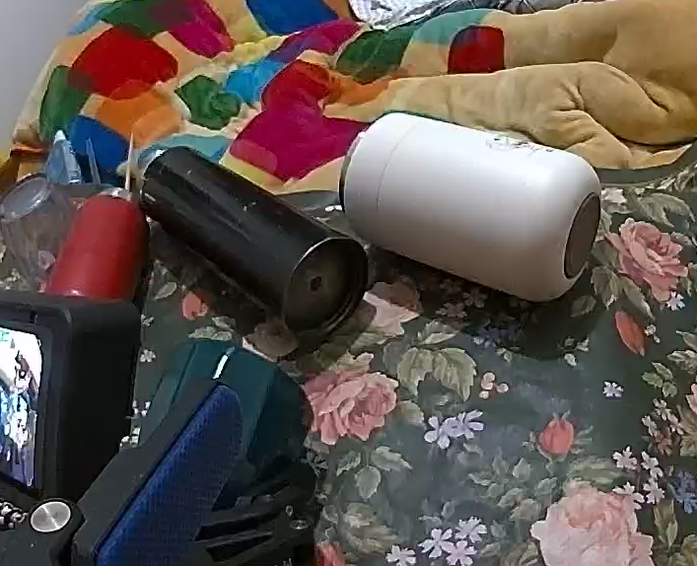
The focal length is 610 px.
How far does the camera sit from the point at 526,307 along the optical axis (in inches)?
13.13

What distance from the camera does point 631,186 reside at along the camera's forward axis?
1.401 feet

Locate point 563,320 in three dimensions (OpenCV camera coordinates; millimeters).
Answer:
(116, 22, 319)

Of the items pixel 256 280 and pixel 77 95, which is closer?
pixel 256 280

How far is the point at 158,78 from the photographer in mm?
835

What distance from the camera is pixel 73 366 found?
154 mm

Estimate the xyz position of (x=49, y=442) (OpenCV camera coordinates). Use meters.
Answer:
(-0.083, 0.044, 0.148)

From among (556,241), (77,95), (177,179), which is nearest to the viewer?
(556,241)

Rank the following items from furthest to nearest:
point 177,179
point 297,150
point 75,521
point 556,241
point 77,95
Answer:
1. point 77,95
2. point 297,150
3. point 177,179
4. point 556,241
5. point 75,521

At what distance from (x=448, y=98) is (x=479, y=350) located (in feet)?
1.504

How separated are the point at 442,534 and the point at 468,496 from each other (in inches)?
0.89

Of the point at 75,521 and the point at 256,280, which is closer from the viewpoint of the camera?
the point at 75,521

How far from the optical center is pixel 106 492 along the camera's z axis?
0.294 feet

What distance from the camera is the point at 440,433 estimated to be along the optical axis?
29.1cm

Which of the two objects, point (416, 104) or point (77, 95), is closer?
point (416, 104)

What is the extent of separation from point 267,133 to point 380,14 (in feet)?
1.432

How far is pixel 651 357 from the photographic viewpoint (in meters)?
0.314

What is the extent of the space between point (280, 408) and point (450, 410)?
0.303 feet

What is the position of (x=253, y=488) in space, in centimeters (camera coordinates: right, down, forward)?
(-4.1, 8.2, 23.5)

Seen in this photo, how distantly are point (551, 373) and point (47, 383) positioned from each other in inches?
9.32

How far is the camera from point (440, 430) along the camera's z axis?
0.292 m

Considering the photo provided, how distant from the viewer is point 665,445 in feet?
0.850

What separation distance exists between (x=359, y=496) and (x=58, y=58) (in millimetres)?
913
